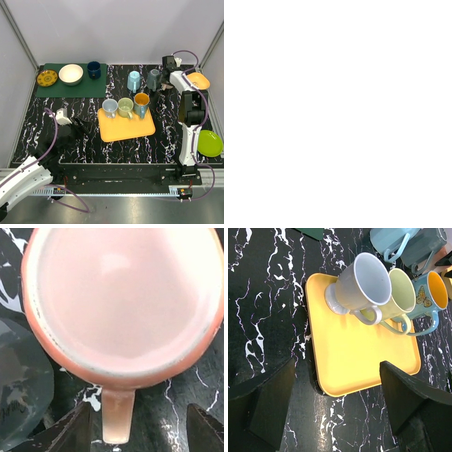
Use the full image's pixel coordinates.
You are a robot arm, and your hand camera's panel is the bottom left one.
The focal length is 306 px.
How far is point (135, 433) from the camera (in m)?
0.21
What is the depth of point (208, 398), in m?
0.21
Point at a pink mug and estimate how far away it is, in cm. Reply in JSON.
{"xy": [124, 282], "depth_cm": 11.0}
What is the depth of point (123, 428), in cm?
15.4
